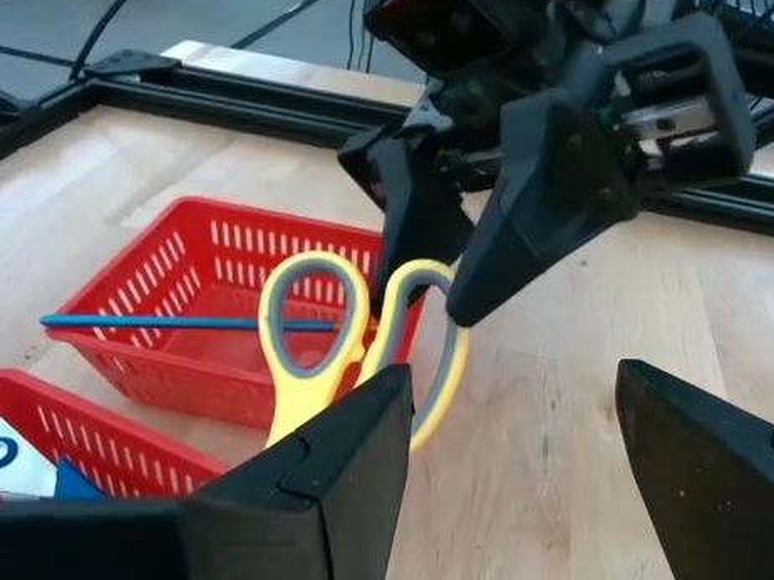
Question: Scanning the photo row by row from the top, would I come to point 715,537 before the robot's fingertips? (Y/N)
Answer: N

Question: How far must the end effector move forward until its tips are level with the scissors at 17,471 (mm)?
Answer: 58 mm

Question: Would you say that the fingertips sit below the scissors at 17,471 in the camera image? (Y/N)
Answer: N

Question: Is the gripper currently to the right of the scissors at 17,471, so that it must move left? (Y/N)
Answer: Y

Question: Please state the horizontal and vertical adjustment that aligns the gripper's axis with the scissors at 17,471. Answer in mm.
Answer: 166 mm left, 71 mm down

